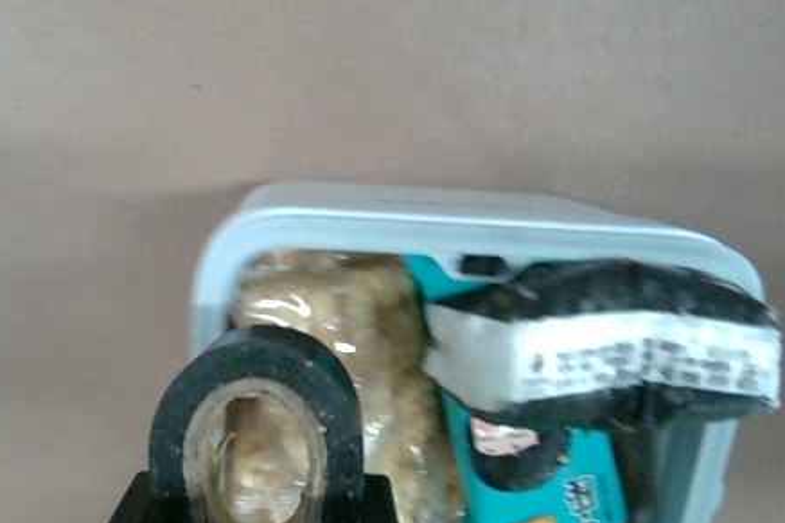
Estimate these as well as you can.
the wrapper grasp width = 43 mm
sensor-to-black tape roll distance = 178 mm
the wrapper depth (from camera) = 175 mm
the wrapper near (622, 311)–the black tape roll near (257, 473) distance = 101 mm
